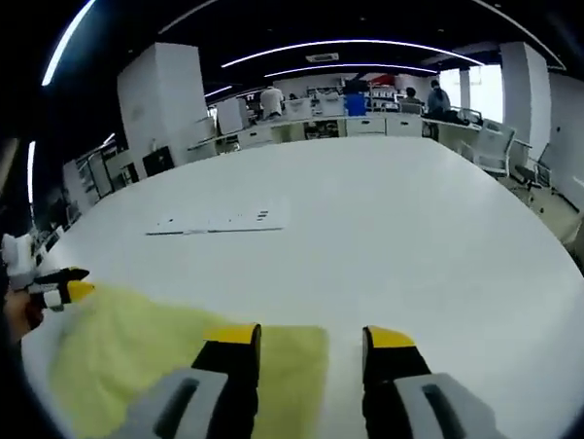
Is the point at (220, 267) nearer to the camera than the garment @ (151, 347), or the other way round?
In this photo, of the garment @ (151, 347) and the point at (220, 267), the one closer to the camera is the garment @ (151, 347).
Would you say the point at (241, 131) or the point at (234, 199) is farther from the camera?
In this photo, of the point at (241, 131) and the point at (234, 199), the more distant one is the point at (241, 131).
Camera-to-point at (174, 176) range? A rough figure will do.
From the lens, the point at (174, 176) is about 29 inches away.
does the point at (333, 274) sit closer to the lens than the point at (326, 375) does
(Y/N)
N
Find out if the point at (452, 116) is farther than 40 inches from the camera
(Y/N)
Y
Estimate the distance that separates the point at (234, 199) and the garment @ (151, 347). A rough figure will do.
The segment joining the point at (234, 199) and the garment @ (151, 347) has a length of 12 inches.
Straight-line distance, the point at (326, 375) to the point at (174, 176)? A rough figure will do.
The point at (174, 176) lies at a distance from the point at (326, 375) of about 34 inches.
